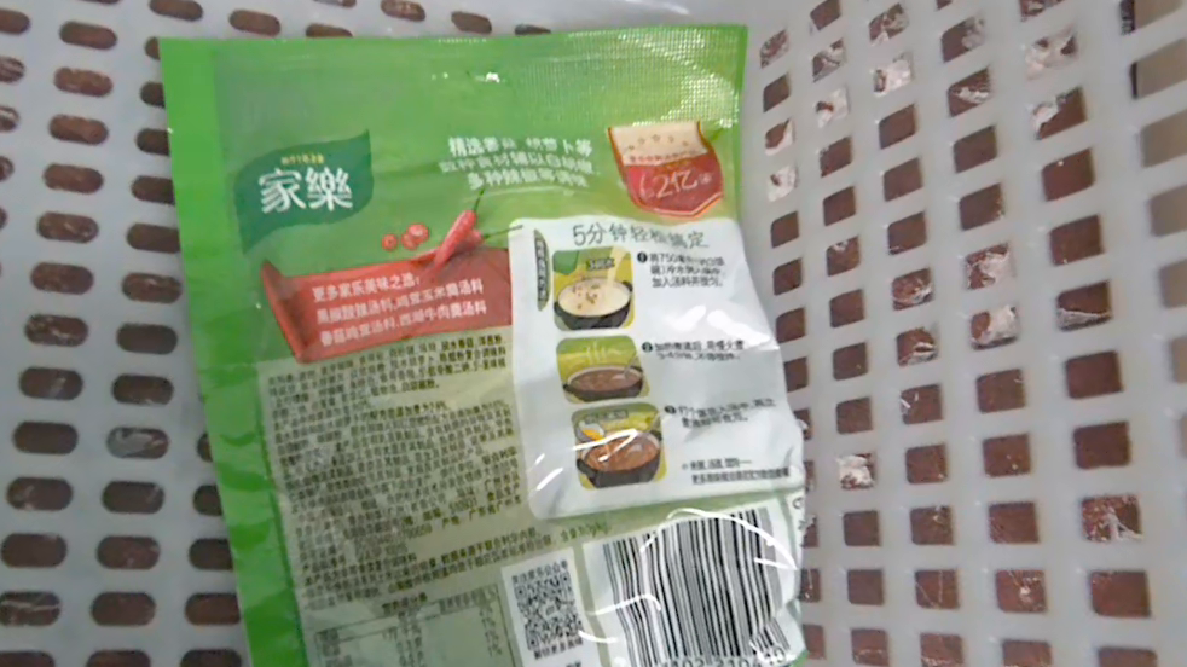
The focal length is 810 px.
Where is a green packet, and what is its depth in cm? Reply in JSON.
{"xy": [511, 451], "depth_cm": 15.4}
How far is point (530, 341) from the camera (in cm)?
16.1
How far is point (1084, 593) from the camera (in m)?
0.126
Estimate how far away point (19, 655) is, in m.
0.143
